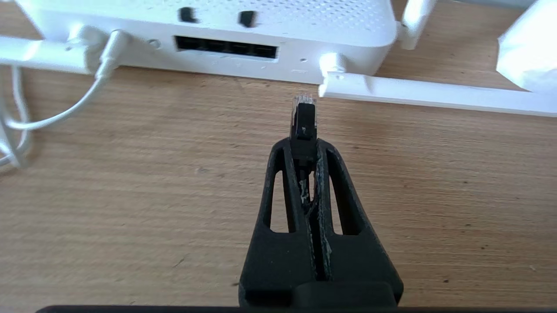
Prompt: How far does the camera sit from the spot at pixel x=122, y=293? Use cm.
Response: roughly 11.4 centimetres

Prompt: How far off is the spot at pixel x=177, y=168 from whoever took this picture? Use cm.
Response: roughly 14.1 centimetres

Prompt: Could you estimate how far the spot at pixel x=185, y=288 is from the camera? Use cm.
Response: roughly 11.8 centimetres

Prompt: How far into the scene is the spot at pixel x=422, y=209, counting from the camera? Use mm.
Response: roughly 148 millimetres

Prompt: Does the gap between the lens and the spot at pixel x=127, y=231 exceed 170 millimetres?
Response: no

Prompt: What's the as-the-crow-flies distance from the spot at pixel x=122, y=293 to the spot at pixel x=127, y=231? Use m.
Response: roughly 0.026 metres

